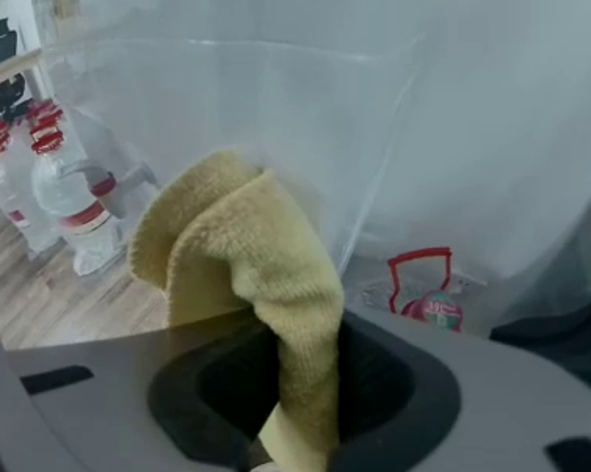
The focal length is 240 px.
Q1. Report the point-to-point distance between the spot at (259, 16) and the cloth at (245, 265). Report lengths in inches.
A1. approx. 14.1 in

Q2. Between the cloth at (245, 265) and the spot at (452, 43), what's closest to the camera?
A2. the cloth at (245, 265)

Q3. Does the gap between the lens and the spot at (395, 264) exceed 7 in? (Y/N)
A3. Y

Q4. From where this photo was taken, how far away is the spot at (361, 126) (inches)?
A4. approx. 12.0 in

Q5. Compare the depth of the spot at (477, 132) and the spot at (500, 240); which is closer to the camera?
A5. the spot at (477, 132)

Q6. Looking at this photo, what's the depth of the spot at (259, 16) (inches)?
A6. approx. 9.8 in

